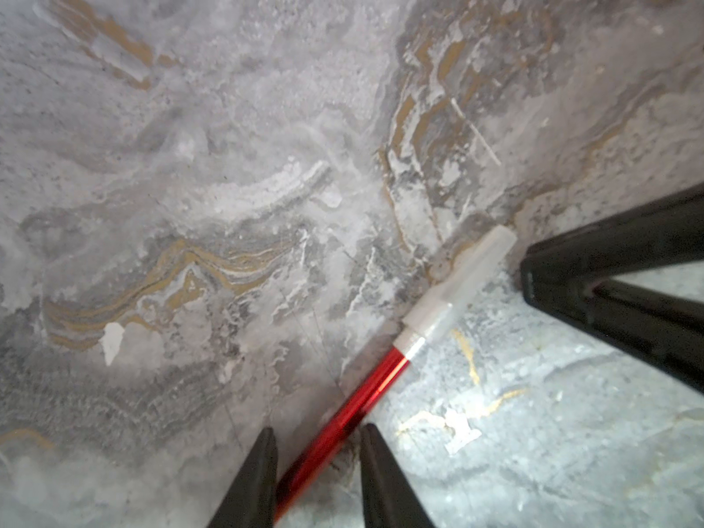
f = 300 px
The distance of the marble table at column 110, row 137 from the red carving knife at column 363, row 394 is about 11.1 centimetres.
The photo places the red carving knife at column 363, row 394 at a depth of 9.6 centimetres.
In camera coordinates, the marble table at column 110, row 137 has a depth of 8.6 centimetres.
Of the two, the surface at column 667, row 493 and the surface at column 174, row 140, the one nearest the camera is the surface at column 174, row 140.
